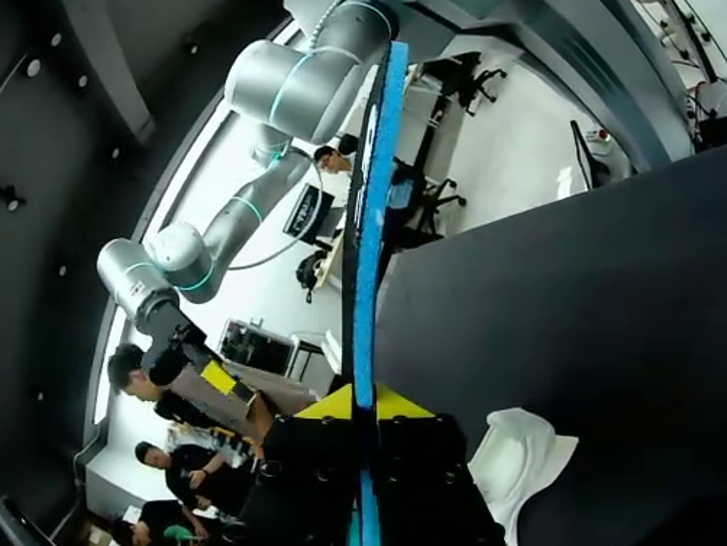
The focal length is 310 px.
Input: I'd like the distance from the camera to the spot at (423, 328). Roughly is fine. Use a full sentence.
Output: The camera sees the spot at (423, 328) at a depth of 73 cm.
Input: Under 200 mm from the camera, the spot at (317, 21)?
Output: No
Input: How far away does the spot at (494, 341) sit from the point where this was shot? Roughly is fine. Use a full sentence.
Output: The estimated depth of the spot at (494, 341) from the camera is 48 cm.
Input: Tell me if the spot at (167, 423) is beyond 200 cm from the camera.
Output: Yes
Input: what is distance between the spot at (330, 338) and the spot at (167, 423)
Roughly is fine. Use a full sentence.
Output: The straight-line distance between the spot at (330, 338) and the spot at (167, 423) is 221 cm.
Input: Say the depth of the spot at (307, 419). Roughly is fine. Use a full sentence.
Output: The distance between the lens and the spot at (307, 419) is 9 cm.
